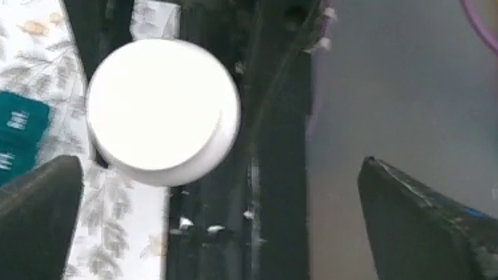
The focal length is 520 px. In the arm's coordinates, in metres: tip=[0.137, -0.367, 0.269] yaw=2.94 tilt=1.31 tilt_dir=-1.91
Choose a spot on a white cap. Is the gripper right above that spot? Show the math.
White cap: at (163, 100)
Spot straight below the gripper: (205, 177)
Offset right in the picture ≈ -0.016 m
Offset up in the picture ≈ 0.020 m
Picture right, in the arm's axes = (cos(yaw), sin(yaw)) = (cos(2.94), sin(2.94)) = (-0.980, 0.200)
Picture up, in the arm's axes = (-sin(yaw), cos(yaw)) = (-0.200, -0.980)
Move = offset right × picture right + offset up × picture up = -0.016 × (-0.980, 0.200) + 0.020 × (-0.200, -0.980) = (0.012, -0.023) m
New position = tip + move = (0.137, -0.367) + (0.012, -0.023) = (0.149, -0.390) m
Length of the move = √(0.012² + (-0.023)²) = 0.026 m
Lined up (within 0.02 m)? 0.026 ≥ 0.02, so no
